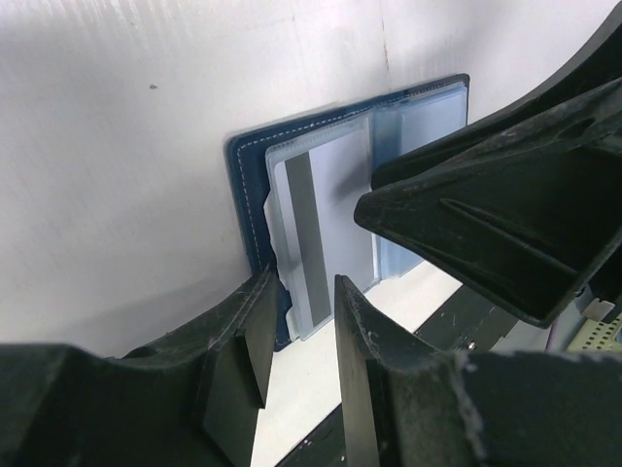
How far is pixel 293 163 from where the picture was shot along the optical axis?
150 mm

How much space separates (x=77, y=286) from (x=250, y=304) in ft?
0.20

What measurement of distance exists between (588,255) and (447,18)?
0.460 ft

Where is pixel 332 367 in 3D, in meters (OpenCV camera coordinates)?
(0.011, 0.078, 0.227)

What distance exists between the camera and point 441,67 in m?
0.20

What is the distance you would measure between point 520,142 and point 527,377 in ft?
0.39

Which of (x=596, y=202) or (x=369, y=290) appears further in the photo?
(x=369, y=290)

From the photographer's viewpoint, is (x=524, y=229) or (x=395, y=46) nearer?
(x=524, y=229)

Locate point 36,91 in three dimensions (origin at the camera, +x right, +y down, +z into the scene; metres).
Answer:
(-0.073, -0.038, 0.098)

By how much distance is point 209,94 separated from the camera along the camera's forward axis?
12.8 centimetres

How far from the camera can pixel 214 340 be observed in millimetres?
80

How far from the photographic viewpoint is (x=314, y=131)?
0.15 metres

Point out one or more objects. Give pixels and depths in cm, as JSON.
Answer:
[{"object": "silver-grey credit card", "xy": [326, 210], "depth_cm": 17.0}, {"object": "dark blue wallet", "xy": [251, 185], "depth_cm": 14.6}]

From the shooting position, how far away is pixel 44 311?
116 millimetres

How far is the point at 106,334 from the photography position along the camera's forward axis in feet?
0.43

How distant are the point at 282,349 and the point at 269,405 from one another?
0.03 meters

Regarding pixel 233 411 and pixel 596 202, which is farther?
pixel 596 202

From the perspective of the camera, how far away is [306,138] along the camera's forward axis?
0.15 meters
